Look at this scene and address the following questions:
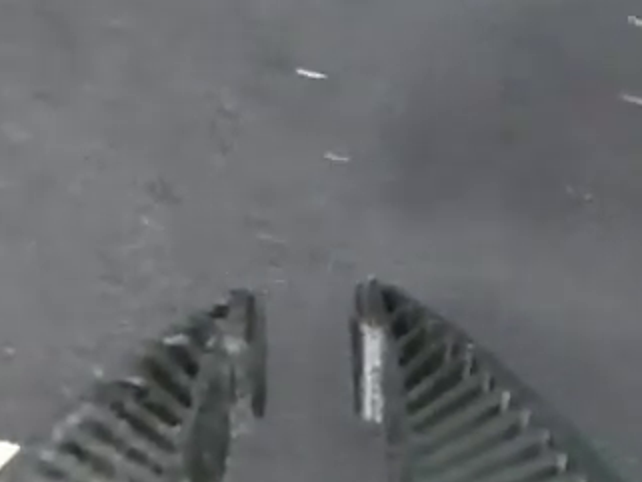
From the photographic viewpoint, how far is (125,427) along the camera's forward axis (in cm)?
10.1

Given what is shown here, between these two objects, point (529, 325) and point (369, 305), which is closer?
point (369, 305)

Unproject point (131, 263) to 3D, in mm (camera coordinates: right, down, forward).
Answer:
(-32, 4, 152)

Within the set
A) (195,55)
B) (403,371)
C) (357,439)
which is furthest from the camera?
(357,439)

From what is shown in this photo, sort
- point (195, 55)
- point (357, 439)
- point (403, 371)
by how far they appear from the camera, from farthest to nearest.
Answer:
point (357, 439) → point (195, 55) → point (403, 371)

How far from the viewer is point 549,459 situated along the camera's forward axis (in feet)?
0.313

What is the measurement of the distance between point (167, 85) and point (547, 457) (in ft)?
0.254

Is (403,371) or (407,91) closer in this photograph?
(403,371)

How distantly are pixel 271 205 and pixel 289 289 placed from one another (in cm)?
1.6

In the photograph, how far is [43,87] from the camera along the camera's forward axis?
0.137 metres

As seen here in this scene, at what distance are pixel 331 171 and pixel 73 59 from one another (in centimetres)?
4.3

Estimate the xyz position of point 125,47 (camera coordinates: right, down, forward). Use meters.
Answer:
(-0.029, -0.029, 0.134)

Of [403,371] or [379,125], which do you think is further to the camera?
[379,125]

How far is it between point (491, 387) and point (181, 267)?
0.209 ft

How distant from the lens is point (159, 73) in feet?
0.445

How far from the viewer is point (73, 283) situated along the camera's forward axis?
0.505 ft

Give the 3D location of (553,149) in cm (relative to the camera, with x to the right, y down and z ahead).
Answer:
(3.6, -1.4, 13.8)

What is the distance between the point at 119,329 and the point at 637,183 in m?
0.089

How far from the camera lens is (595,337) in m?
0.154

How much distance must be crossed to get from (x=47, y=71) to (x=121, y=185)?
0.021 m

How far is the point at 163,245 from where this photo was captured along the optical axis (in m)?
0.150

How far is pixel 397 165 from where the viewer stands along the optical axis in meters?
0.141

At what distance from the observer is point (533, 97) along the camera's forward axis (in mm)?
135
